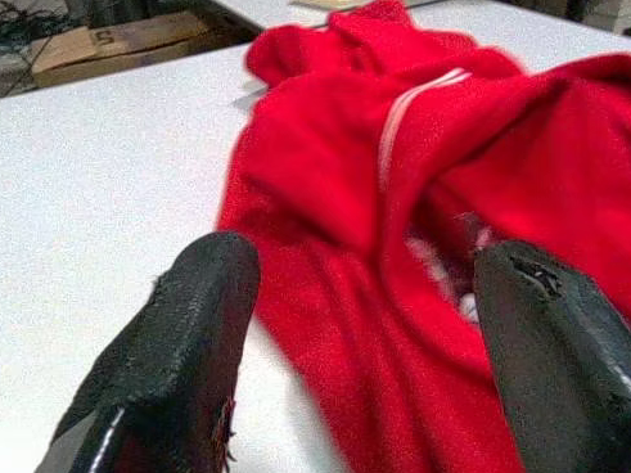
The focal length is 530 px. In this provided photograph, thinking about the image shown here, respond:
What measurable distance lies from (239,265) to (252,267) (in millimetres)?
10

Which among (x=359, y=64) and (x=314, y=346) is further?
(x=359, y=64)

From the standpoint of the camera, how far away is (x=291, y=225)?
0.931 feet

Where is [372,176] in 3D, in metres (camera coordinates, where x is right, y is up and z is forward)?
(0.029, 0.030, 0.267)

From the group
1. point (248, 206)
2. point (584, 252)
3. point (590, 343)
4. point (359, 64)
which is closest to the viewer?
point (590, 343)

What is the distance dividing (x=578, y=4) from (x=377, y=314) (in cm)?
90.1

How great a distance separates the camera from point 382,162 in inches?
10.17

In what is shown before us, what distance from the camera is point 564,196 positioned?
0.733ft

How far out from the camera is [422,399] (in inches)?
7.81

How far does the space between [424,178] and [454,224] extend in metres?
0.03

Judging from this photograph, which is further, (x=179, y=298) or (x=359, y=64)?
(x=359, y=64)

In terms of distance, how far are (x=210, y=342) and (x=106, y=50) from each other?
50.29 inches

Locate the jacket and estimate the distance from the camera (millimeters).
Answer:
(423, 158), 232 millimeters

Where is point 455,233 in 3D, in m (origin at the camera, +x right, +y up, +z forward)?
(0.064, 0.001, 0.237)

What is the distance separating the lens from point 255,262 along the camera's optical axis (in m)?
0.10

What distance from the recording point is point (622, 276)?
20.8 cm

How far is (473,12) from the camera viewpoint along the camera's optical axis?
0.71 metres

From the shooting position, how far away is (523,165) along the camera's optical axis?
0.23m
